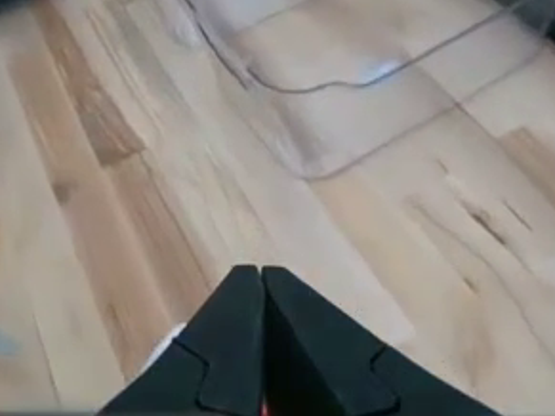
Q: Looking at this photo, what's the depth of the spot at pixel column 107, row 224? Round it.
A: about 0.46 m
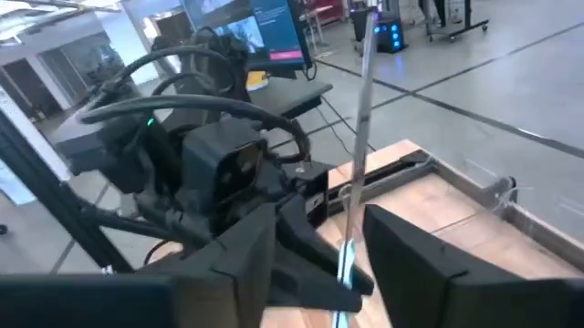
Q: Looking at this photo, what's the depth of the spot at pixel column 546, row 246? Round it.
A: about 0.47 m
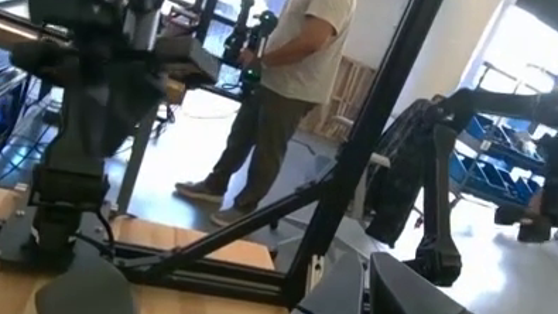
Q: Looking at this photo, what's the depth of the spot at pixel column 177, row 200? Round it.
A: about 2.75 m
